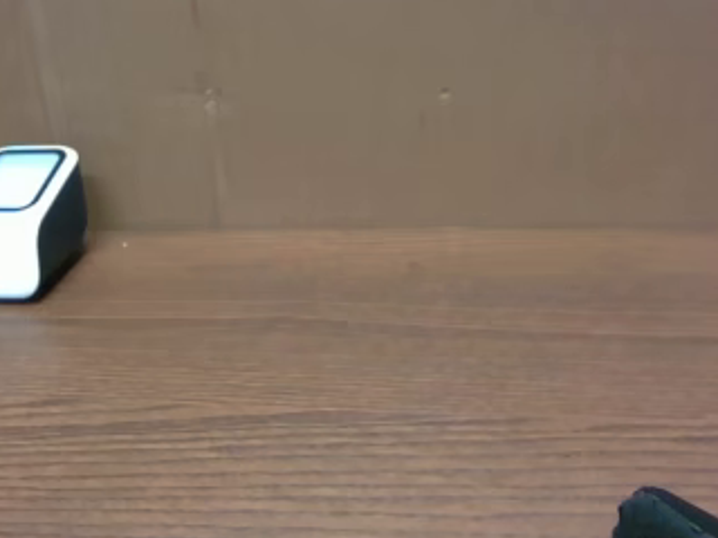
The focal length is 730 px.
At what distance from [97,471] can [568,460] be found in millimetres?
239

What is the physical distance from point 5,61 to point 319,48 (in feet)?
0.899

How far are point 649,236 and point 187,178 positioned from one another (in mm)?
385

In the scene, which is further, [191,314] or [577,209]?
[577,209]

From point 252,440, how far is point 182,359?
9.5 centimetres

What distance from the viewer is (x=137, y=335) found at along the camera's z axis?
0.487 meters

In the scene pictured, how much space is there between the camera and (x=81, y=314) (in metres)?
0.510

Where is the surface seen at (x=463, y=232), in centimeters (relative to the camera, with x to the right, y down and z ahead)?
(8.5, -3.1, 62.4)

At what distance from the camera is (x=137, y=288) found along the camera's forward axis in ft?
1.798

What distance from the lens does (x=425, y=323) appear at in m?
0.494

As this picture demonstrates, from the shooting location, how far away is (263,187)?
24.76 inches

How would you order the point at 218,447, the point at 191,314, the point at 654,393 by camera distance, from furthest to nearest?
the point at 191,314, the point at 654,393, the point at 218,447

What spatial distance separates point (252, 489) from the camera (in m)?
0.356

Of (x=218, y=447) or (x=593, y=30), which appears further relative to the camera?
(x=593, y=30)

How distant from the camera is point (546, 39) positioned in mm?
563

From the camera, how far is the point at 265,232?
0.635m

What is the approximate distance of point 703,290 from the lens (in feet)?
1.737

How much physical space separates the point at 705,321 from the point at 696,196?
0.509 feet

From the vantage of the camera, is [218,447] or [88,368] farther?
[88,368]

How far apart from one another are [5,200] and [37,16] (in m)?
0.166

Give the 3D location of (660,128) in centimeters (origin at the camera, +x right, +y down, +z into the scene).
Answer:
(22.9, -10.8, 58.8)

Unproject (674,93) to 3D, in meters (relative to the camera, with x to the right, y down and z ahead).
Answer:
(0.235, -0.133, 0.576)

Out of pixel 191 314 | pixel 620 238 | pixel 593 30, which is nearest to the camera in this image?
pixel 191 314
